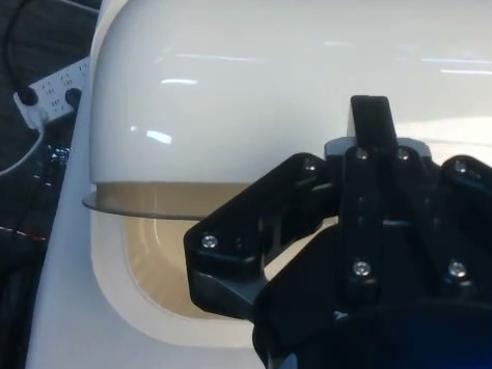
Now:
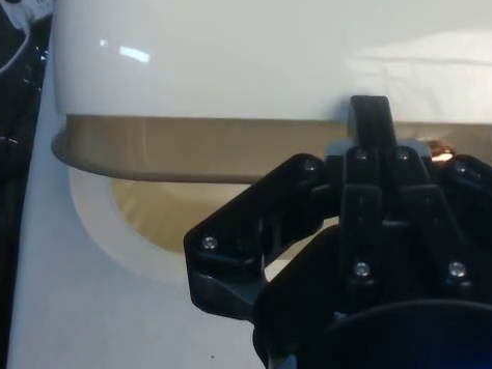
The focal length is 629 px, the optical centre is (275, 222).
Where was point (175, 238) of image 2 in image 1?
[183, 302]
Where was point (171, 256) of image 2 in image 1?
[179, 319]
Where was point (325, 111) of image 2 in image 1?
hidden
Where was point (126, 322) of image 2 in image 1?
out of view
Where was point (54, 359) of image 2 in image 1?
out of view
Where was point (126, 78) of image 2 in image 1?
[152, 151]
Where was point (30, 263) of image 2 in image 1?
[42, 336]
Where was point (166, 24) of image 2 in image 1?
[187, 108]
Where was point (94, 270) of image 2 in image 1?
[103, 342]
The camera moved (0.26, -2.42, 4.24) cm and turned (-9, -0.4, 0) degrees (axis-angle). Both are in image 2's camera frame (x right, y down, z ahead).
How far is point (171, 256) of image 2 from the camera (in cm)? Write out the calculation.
Match in image 1: (179, 319)
Lens distortion: small
With the camera's turn undone = (179, 319) rotated by (9, 0.4, 0) degrees = (185, 219)
Shift in y = 219 - 256 = -37 px
Pixels from centre = 219 - 222 = -3 px
Depth = (focal length · move down - pixels from centre · move ahead) / shift = (629 · (-2.42) - (-3) · 4.24) / (-37) = (-1522.18 - (-12.72)) / (-37) = -1509.46 / (-37) = 40.8 cm
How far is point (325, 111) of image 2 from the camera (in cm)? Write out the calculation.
Match in image 1: hidden, so can't triangulate
Depth ≈ 26.0 cm
